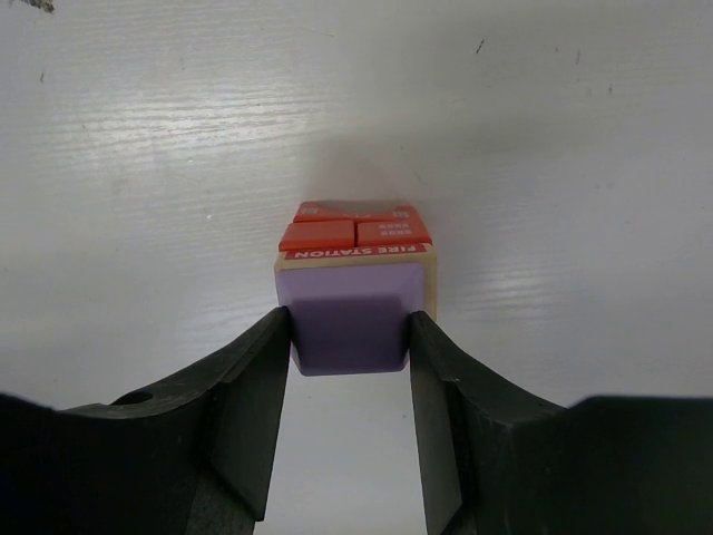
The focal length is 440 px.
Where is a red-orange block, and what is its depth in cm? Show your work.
Pixel: (320, 234)
Edges: (282, 237), (354, 233)
Span in pixels = √((354 − 282)² + (237 − 233)²) = 72 px
Actual span ≈ 2.9 cm
Depth = focal length × actual span ÷ span in pixels = 440 × 2.9 ÷ 72 = 17.7 cm
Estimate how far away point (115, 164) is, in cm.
21.5
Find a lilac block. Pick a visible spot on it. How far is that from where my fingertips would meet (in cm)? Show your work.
Where the fingertips would meet: at (349, 320), depth ≈ 14.9 cm
Lilac block: at (350, 311), depth ≈ 14.1 cm
Ahead = object depth − fingertip depth = 14.1 − 14.9 = -0.8 cm
Right of the fingertips ≈ 0.1 cm
Down from the fingertips ≈ -0.4 cm
Total distance = √(ahead² + right² + down²) = √((-0.8)² + 0.1² + (-0.4)²) = 0.9 cm
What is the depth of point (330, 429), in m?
0.28
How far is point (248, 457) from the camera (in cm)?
9.5
